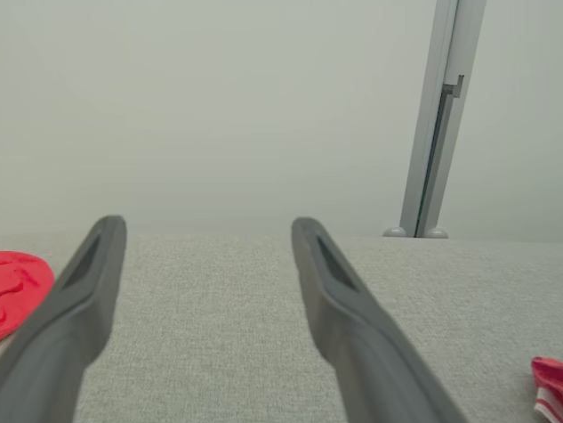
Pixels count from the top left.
- farther from camera: point (30, 28) or point (486, 277)?
- Point (30, 28) is further away.
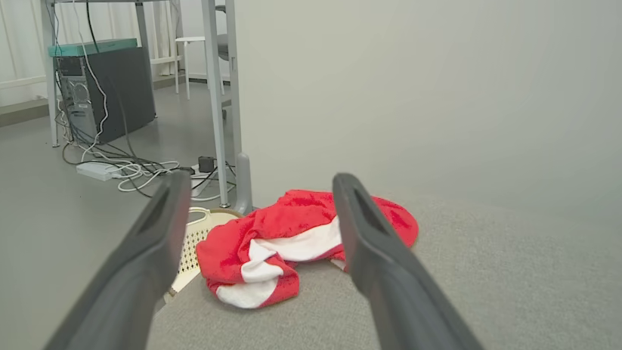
- farther from camera: the power strip at pixel (96, 170) or the computer tower at pixel (107, 91)?
- The computer tower is further away.
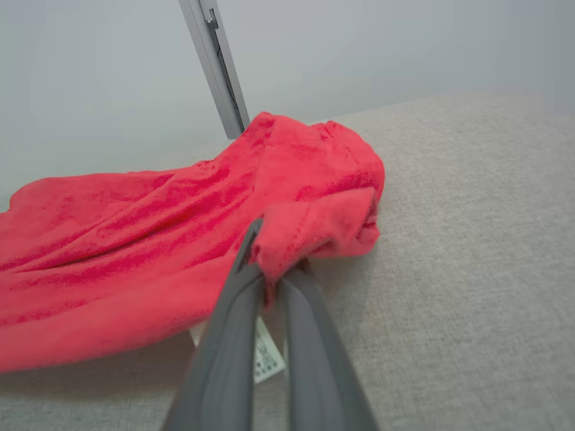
- farther from camera: point (14, 56) or point (247, 182)?
- Point (14, 56) is further away.
